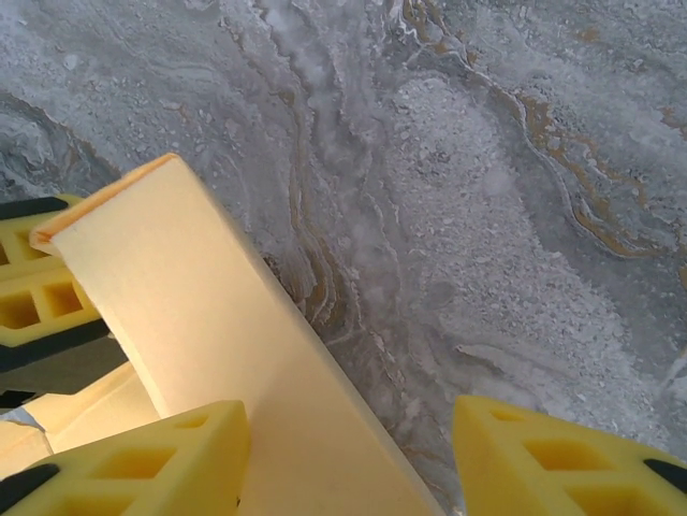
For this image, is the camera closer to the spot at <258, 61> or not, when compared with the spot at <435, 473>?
no
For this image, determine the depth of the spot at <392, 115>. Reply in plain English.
Relative to the camera, the spot at <392, 115> sits at a depth of 20.0 cm.
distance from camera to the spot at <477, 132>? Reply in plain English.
The spot at <477, 132> is at a depth of 18.9 cm.
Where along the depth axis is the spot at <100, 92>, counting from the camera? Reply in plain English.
In this image, the depth of the spot at <100, 92> is roughly 24.9 cm.
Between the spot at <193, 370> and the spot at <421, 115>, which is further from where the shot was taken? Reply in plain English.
Comparing how far the spot at <421, 115> and the spot at <193, 370> are from the camera, the farther is the spot at <421, 115>.
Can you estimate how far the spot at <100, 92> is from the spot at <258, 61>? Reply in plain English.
The spot at <258, 61> and the spot at <100, 92> are 10.4 cm apart.
